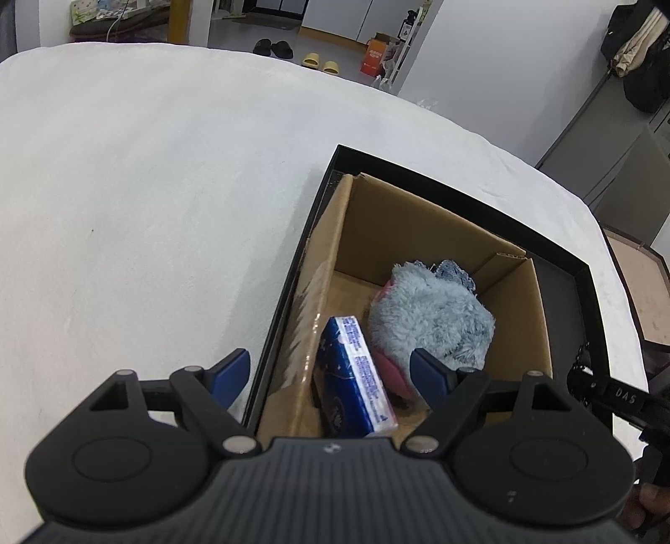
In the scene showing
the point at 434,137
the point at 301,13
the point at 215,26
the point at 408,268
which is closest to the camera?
the point at 408,268

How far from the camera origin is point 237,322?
0.21 m

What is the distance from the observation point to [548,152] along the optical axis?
1325 millimetres

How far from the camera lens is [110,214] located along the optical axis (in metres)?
0.23

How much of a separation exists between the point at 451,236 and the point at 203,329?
183 millimetres

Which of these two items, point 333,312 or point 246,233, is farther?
point 246,233

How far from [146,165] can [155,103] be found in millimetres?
153

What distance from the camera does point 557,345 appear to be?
296mm

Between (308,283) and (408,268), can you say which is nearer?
(308,283)

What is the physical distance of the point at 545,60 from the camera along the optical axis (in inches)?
36.28

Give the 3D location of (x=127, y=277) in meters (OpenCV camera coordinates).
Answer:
(-0.158, -0.002, 0.205)

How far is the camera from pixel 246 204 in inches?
10.93

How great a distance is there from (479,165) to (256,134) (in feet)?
1.25

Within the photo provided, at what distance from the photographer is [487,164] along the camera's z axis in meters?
0.49

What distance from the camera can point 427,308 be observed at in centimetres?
17.3

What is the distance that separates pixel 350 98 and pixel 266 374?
477 mm

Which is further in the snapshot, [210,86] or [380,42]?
[380,42]

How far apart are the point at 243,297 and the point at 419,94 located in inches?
57.67

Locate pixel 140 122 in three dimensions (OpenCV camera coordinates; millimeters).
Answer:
(-244, -200, 305)

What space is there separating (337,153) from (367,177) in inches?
5.91

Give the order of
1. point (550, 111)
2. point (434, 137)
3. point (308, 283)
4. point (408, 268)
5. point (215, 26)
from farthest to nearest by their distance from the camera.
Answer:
point (215, 26) → point (550, 111) → point (434, 137) → point (408, 268) → point (308, 283)

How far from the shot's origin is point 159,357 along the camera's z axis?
183mm

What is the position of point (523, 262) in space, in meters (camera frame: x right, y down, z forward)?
(0.143, -0.013, 0.201)
